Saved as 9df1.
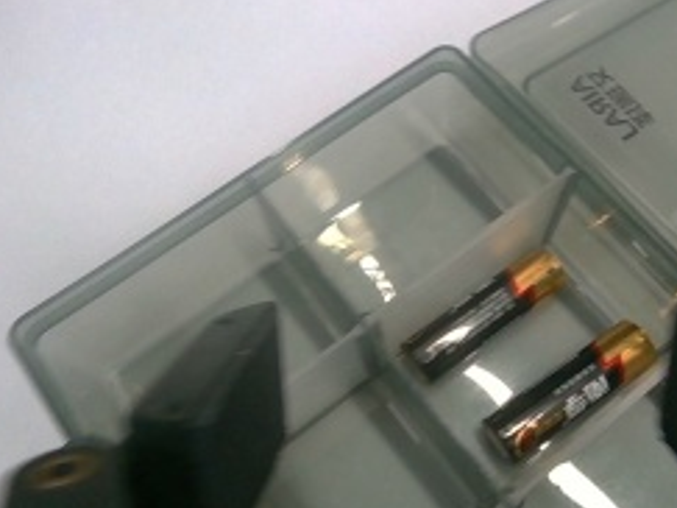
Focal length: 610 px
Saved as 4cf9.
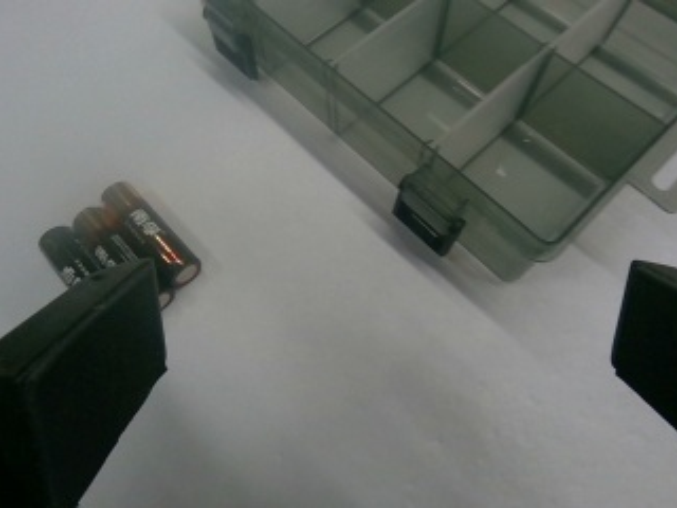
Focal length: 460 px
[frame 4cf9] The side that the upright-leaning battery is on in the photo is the left.
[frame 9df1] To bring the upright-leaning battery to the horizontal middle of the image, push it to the left.
